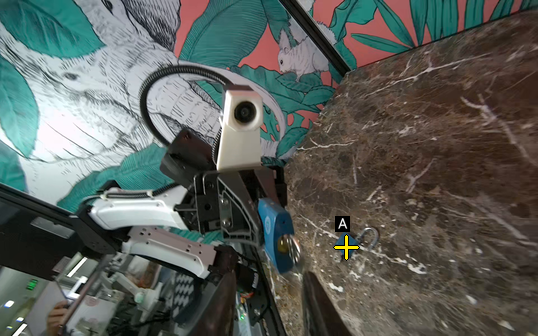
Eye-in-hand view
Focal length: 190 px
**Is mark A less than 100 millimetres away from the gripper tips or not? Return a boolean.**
False

